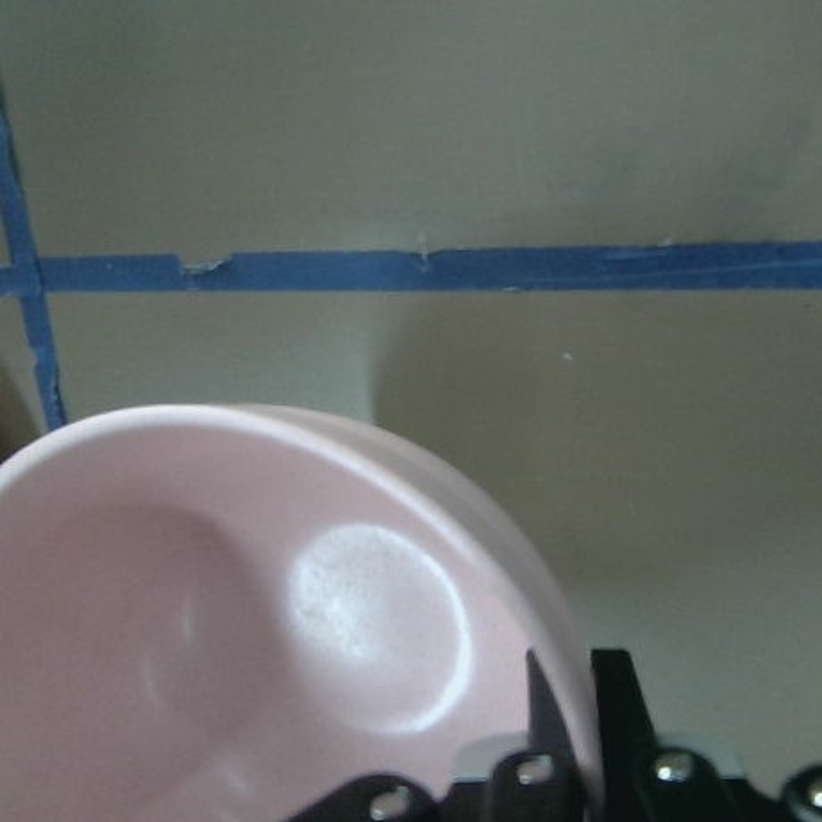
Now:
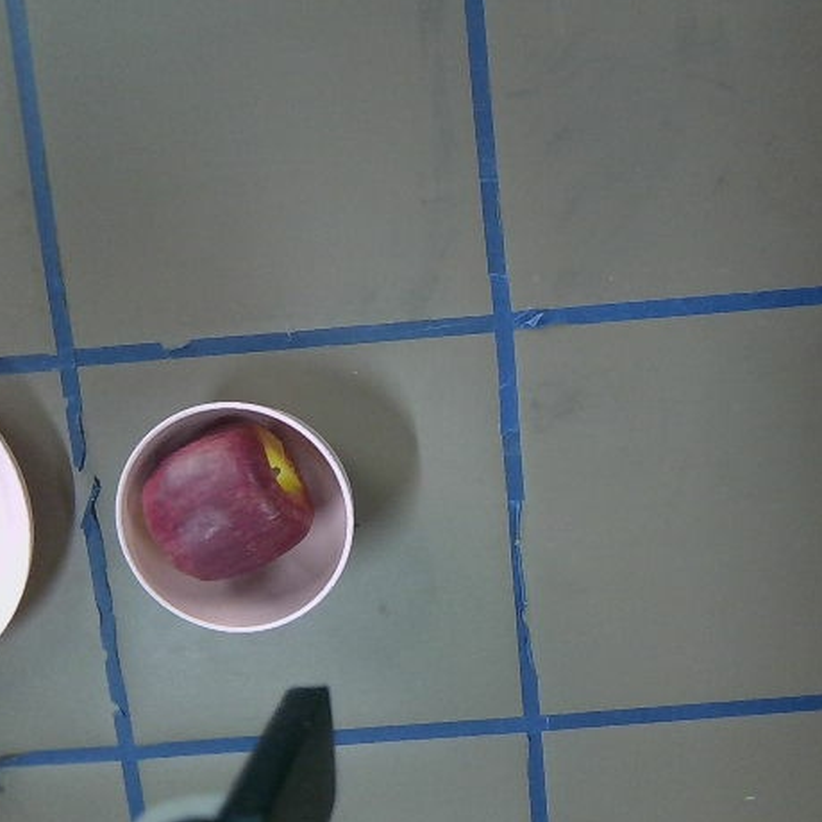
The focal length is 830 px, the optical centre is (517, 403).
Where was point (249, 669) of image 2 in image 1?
out of view
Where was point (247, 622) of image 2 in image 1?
out of view
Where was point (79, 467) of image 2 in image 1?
hidden
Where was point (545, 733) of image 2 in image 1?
out of view
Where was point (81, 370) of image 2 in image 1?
[51, 301]
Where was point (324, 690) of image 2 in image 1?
on the gripper
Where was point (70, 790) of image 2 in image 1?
out of view
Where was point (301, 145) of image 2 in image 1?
out of view
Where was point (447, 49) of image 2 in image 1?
out of view
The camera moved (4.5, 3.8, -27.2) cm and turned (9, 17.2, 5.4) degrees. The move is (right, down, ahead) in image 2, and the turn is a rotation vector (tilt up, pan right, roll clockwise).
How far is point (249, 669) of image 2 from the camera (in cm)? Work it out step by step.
In image 1: out of view, so can't triangulate
Depth ≈ 48.7 cm
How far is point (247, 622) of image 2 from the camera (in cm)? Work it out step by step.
In image 1: out of view, so can't triangulate
Depth ≈ 42.8 cm
